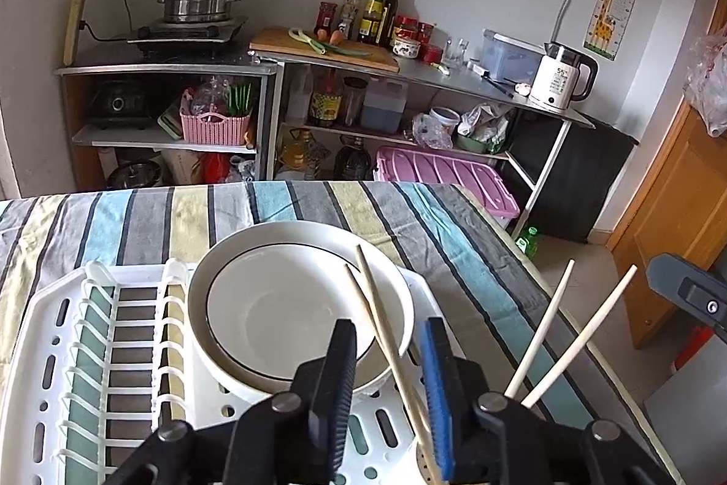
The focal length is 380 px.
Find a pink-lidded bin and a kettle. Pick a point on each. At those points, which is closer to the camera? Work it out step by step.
Pink-lidded bin: at (397, 163), depth ≈ 144.6 cm
Kettle: at (553, 88), depth ≈ 113.8 cm
Comparison: 113.8 < 144.6
Closer: kettle
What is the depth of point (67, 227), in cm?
31.7
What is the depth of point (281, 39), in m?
1.023
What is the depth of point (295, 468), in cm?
6.5
